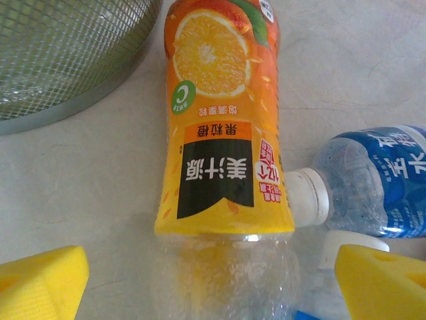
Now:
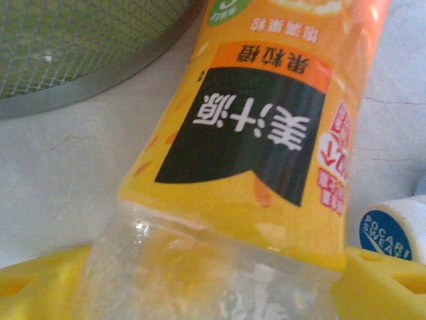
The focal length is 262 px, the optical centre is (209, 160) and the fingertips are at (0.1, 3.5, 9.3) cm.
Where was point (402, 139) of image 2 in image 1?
[304, 134]
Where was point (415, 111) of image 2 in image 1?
[312, 114]
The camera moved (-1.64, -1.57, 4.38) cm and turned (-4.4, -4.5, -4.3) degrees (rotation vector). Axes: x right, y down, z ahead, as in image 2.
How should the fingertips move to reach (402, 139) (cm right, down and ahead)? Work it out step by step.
Match in image 1: (304, 134)
Lens distortion: small
Corrected for the turn = (304, 134) rotated by (4.4, 4.5, 4.3) degrees = (332, 121)
Disparity in x = 332 − 402 = -70 px
Pixels from centre = 332 − 209 = 123 px
Depth = (focal length × move right − pixels from centre × move ahead) ÷ disparity = (262 × (-1.64) − 123 × 4.38) ÷ (-70) = (-429.68 − 538.74) ÷ (-70) = -968.42 ÷ (-70) = 13.8 cm
Right of the camera ≈ 10.3 cm
Down from the camera ≈ -1.2 cm
Offset = (right, down, depth) − fingertips = (10.3, -1.2, 13.8) − (0.1, 3.5, 9.3) = (10.2, -4.7, 4.5) cm
Would the fingertips close on that exact spot? no
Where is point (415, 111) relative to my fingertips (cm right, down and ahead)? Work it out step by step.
Match in image 1: (312, 114)
Lens distortion: small
Corrected for the turn = (312, 114) rotated by (4.4, 4.5, 4.3) degrees = (343, 100)
Disparity in x = 343 − 415 = -72 px
Pixels from centre = 343 − 209 = 134 px
Depth = (focal length × move right − pixels from centre × move ahead) ÷ disparity = (262 × (-1.64) − 134 × 4.38) ÷ (-72) = (-429.68 − 586.92) ÷ (-72) = -1016.6 ÷ (-72) = 14.1 cm
Right of the camera = (x − centre x) × depth ÷ focal length = (415 − 209) × 14.1 ÷ 262 = 11.1 cm
Down from the camera = (y − centre y) × depth ÷ focal length = (111 − 160) × 14.1 ÷ 262 = -2.6 cm
Offset = (right, down, depth) − fingertips = (11.1, -2.6, 14.1) − (0.1, 3.5, 9.3) = (11.0, -6.1, 4.8) cm
Would the fingertips close on that exact spot? no
